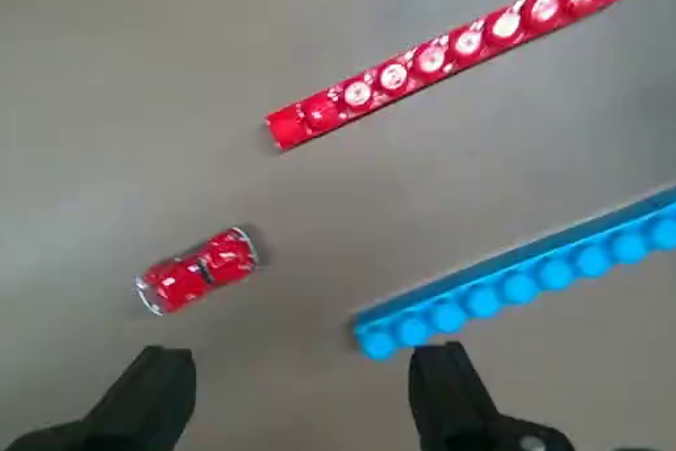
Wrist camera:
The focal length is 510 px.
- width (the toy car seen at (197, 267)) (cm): 4.1
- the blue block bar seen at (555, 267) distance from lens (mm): 416
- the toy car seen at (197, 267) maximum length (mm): 116
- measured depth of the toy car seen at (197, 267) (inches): 17.5
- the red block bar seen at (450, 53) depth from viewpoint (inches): 15.7
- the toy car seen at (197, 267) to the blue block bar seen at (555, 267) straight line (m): 0.302
